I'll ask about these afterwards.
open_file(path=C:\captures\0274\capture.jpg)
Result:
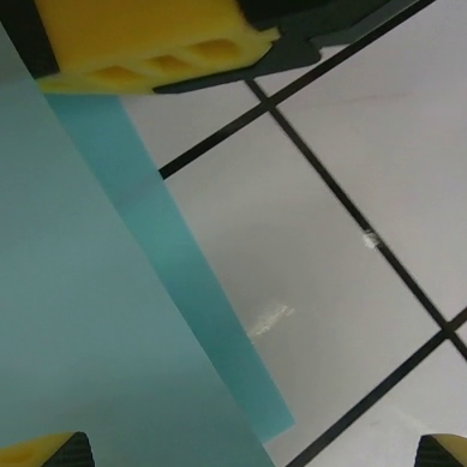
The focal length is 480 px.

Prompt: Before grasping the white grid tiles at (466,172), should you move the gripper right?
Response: Yes

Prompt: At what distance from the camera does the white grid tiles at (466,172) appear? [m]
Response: 0.173 m

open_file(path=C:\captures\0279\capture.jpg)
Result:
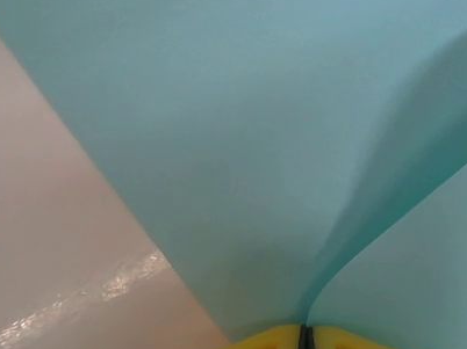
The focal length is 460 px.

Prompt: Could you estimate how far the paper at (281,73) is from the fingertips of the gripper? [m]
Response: 0.056 m

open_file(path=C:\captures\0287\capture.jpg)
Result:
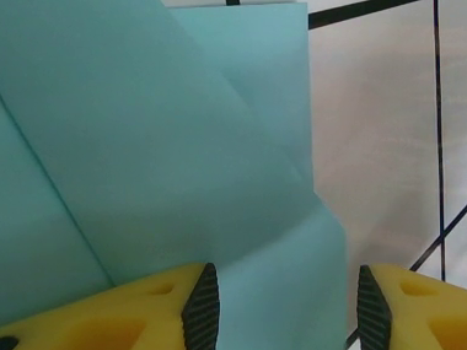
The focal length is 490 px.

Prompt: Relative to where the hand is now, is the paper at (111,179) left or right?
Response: Left

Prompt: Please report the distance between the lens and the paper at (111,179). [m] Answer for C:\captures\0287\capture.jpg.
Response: 0.081 m

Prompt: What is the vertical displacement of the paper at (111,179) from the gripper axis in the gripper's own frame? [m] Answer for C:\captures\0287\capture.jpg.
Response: Up: 0.026 m

